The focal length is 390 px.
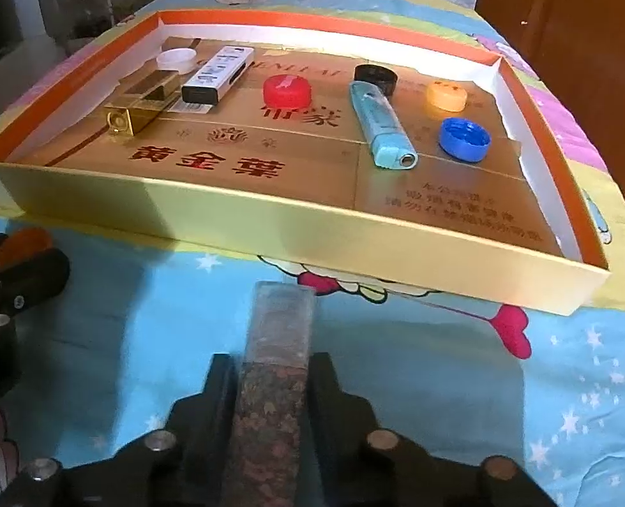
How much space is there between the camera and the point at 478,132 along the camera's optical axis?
0.209 metres

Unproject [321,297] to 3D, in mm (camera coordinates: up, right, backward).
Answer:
(-16, 3, -145)

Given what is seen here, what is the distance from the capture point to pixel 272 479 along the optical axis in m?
0.092

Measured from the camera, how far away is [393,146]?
18.5 cm

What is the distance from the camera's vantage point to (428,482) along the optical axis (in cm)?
6.5

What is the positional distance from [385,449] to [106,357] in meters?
0.102

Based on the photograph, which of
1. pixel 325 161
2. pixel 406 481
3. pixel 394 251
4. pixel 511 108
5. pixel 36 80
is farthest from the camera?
pixel 36 80

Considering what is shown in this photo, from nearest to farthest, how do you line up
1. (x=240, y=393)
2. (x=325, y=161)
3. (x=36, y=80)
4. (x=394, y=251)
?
(x=240, y=393) → (x=394, y=251) → (x=325, y=161) → (x=36, y=80)

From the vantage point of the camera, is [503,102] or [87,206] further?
[503,102]

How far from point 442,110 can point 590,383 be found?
0.195m

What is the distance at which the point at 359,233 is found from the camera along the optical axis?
136 mm

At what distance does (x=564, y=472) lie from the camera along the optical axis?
4.23 inches

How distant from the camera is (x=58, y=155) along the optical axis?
17.5 centimetres

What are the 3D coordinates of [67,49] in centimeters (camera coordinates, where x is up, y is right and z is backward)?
(105.5, -120.5, -149.6)

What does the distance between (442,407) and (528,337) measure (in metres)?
0.053

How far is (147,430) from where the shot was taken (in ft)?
0.359

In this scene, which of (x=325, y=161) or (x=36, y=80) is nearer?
(x=325, y=161)

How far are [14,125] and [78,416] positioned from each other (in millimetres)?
165

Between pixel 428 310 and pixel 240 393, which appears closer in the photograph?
pixel 240 393

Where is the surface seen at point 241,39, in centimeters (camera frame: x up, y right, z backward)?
(18.4, -5.7, -29.7)

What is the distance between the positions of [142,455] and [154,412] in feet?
0.161

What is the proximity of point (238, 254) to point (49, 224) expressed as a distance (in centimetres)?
9.7

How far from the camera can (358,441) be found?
0.081 m
